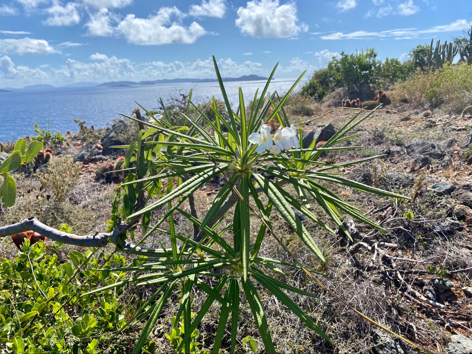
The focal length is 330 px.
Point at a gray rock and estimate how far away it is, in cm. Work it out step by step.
Position in the image: (422, 148)
Edges: (406, 145), (441, 153)
Size in the image = sqrt((441 - 406)**2 + (153 - 145)**2) = 36 px
Real size ~ 40.4 cm
Depth = focal length * real size / size in the image = 330 * 40.4 / 36 = 370.3 cm
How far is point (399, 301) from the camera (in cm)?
230.8
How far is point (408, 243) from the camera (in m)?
2.676
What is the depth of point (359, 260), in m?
2.570
